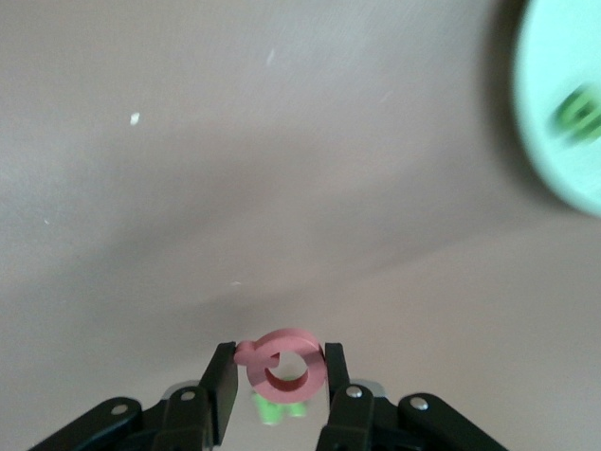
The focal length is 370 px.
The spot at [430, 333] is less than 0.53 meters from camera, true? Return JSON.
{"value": true}
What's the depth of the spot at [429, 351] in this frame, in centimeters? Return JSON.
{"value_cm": 27.2}
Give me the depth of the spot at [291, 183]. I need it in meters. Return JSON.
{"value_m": 0.223}
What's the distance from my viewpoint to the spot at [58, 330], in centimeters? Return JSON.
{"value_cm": 23.7}
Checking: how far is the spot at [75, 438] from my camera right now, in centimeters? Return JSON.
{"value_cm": 9.5}
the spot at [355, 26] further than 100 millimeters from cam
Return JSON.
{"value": true}
